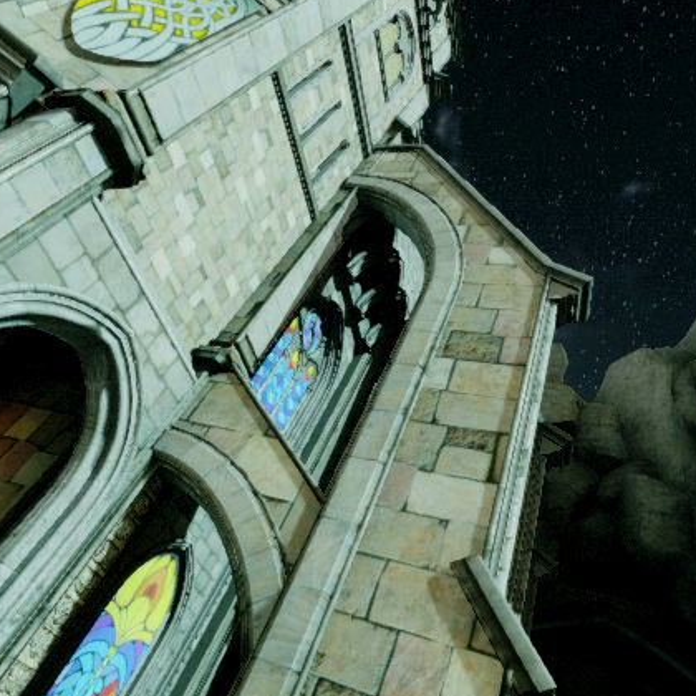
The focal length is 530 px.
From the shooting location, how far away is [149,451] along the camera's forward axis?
801cm

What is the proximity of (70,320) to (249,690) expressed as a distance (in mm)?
4678

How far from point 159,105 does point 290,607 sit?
6.67 meters

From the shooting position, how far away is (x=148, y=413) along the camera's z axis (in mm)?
7996

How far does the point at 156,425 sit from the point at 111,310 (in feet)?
6.31

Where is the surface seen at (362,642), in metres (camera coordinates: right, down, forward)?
(0.15, 2.99, 5.29)

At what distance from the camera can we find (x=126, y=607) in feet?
35.9

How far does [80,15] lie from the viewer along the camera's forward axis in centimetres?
748

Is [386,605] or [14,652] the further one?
[14,652]

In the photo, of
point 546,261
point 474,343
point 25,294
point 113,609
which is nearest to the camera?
point 25,294

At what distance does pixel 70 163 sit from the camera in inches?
247

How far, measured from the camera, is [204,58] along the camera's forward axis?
818 centimetres

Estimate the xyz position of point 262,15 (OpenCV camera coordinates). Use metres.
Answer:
(-1.55, -6.09, 10.00)

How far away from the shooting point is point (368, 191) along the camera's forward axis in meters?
13.3

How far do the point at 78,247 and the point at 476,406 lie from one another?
5.52 metres

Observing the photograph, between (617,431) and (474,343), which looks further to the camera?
(617,431)

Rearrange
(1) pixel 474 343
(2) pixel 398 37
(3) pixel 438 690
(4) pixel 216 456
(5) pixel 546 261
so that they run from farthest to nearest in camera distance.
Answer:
(2) pixel 398 37 > (5) pixel 546 261 > (1) pixel 474 343 > (4) pixel 216 456 > (3) pixel 438 690

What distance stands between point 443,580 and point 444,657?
75 centimetres

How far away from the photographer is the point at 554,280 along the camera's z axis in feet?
29.7

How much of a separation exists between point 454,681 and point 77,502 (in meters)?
5.19

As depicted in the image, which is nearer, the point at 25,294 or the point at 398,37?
the point at 25,294

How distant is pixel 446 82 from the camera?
1902 centimetres

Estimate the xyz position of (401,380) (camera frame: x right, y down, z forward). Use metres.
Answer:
(0.82, 0.49, 7.89)
